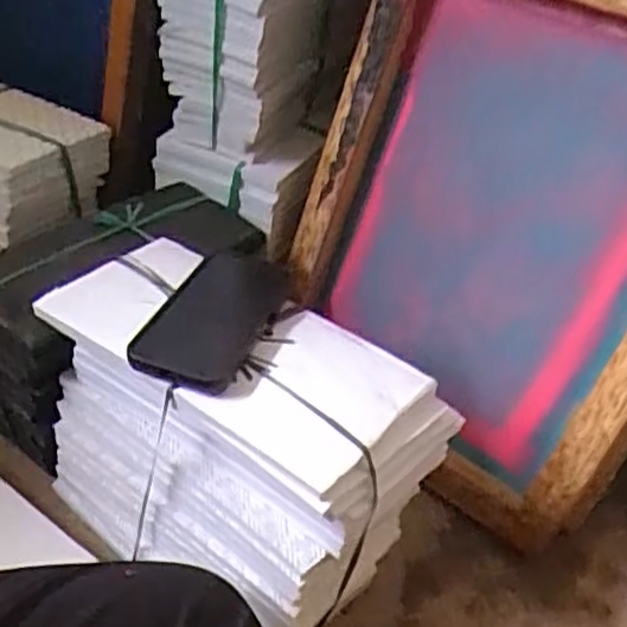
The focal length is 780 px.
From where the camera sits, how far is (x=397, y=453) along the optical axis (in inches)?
21.41

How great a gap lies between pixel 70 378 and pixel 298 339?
21.2cm

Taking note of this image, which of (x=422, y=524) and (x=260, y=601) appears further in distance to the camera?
(x=422, y=524)

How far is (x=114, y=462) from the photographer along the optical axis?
654mm

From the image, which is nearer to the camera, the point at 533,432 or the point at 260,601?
the point at 260,601

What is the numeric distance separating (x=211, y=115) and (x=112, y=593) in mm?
511

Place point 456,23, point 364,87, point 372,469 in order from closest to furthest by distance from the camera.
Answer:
point 372,469 → point 456,23 → point 364,87

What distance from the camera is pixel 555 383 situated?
728 millimetres

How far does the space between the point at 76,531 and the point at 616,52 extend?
597mm

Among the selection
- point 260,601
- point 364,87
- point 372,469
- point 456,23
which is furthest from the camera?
point 364,87

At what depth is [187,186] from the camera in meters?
0.841

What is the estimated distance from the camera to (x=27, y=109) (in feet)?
2.842

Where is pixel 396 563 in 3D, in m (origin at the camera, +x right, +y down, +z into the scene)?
(0.077, 0.231, 0.711)

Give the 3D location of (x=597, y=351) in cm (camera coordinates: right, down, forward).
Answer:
(24.1, 3.6, 70.6)

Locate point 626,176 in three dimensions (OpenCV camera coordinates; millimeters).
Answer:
(241, -103, 667)

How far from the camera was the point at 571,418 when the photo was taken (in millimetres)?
692

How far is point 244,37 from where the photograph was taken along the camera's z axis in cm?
75.4

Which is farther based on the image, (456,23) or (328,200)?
(328,200)

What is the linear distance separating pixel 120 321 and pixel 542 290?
37.8cm

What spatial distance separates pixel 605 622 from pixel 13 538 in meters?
0.534

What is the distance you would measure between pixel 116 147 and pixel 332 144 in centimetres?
25.2

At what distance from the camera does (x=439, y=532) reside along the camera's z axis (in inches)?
29.41

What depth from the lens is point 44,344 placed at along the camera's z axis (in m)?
0.666
